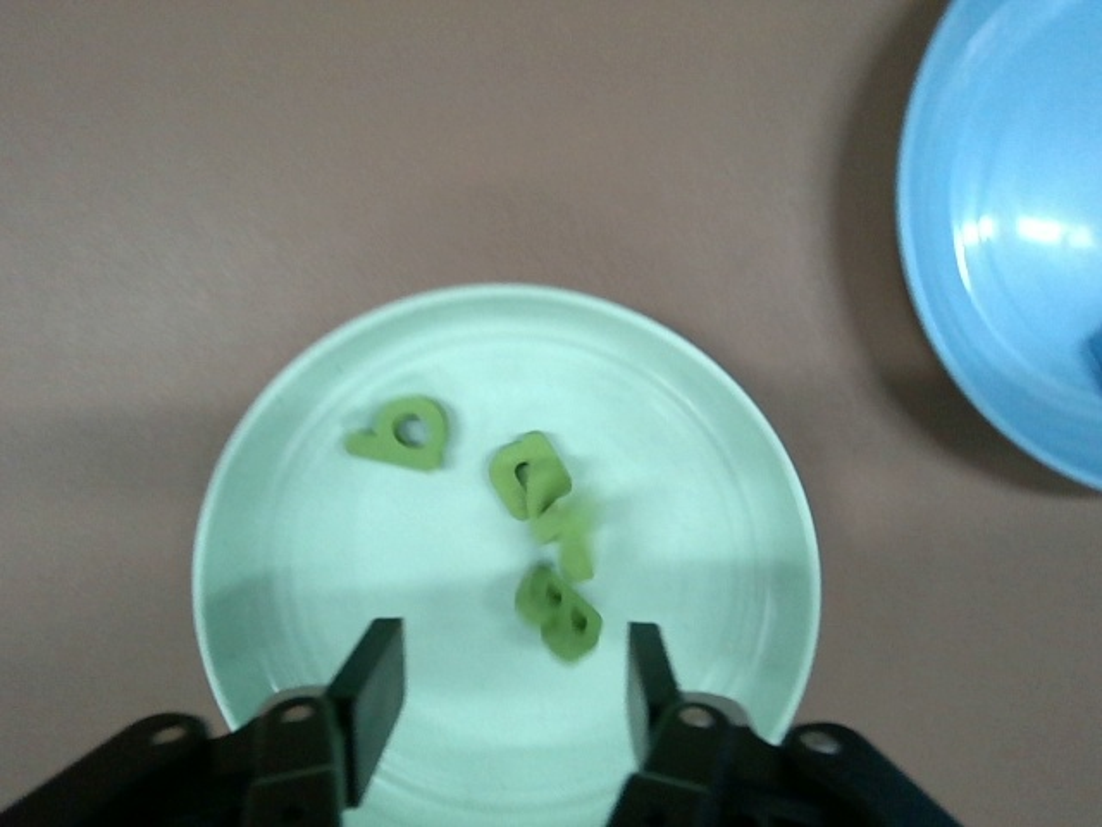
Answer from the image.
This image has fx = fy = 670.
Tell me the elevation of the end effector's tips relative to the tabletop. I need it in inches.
2.8 in
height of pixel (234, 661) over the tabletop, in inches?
0.9 in
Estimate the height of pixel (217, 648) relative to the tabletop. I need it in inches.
1.0 in
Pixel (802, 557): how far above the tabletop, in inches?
1.1 in
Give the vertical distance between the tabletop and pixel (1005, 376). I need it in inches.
0.8 in
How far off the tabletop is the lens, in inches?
9.0 in
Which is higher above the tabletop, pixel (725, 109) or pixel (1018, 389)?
Pixel (1018, 389)
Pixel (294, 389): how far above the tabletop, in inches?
0.8 in
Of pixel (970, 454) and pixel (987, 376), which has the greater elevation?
Pixel (987, 376)
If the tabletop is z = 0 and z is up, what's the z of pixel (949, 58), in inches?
0.8 in
